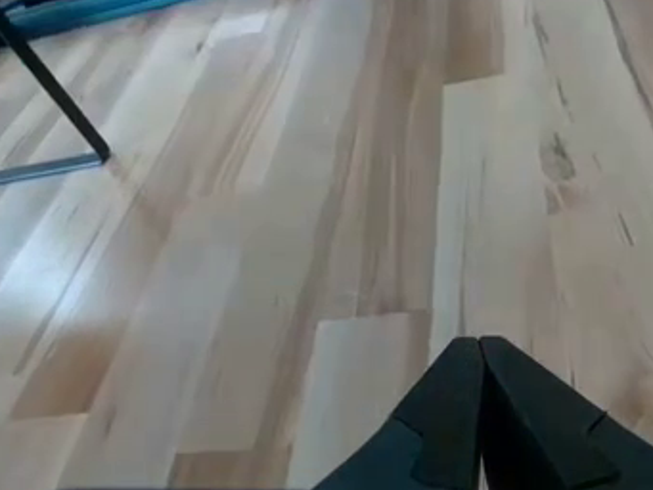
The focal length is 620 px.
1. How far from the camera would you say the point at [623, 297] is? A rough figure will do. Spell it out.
eight inches
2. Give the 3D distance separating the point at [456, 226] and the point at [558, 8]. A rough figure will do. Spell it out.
seven inches
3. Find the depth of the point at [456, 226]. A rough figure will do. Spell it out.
ten inches
